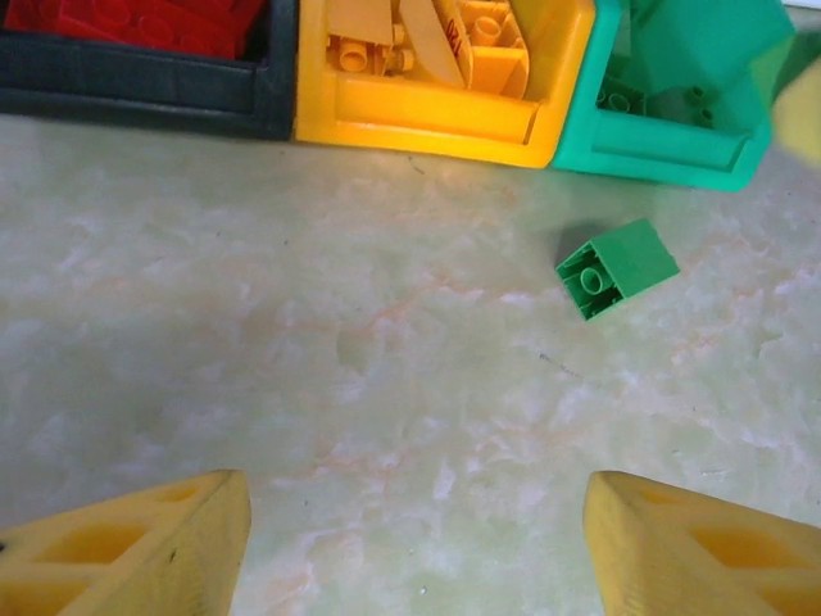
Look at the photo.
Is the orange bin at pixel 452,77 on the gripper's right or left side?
Right, I think.

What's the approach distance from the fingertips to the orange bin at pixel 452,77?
Around 190 mm to go.

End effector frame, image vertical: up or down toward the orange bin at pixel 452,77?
Up in the wrist-cam view.

